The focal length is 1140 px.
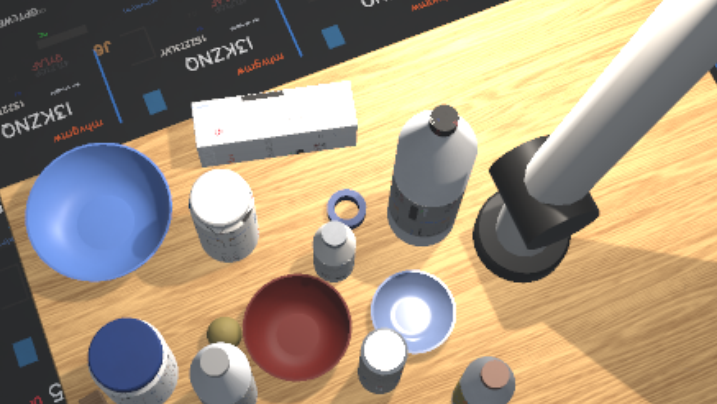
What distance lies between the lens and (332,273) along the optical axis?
4.580 ft

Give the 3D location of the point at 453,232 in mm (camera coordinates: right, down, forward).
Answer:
(122, 39, 1462)

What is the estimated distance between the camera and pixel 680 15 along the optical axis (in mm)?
948

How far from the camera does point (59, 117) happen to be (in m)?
2.166

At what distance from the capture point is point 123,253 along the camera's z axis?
1435mm

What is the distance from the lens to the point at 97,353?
126.7cm

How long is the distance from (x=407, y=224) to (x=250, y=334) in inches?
9.17

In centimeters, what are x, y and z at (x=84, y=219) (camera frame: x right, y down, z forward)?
(-35.1, 2.2, 145.0)

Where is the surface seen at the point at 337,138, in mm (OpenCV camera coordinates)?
(-28, -81, 1463)

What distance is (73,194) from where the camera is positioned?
1.455 metres

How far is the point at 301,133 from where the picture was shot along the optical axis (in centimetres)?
142.8

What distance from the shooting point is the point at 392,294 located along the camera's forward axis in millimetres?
1426

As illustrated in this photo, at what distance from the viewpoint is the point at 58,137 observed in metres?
2.152
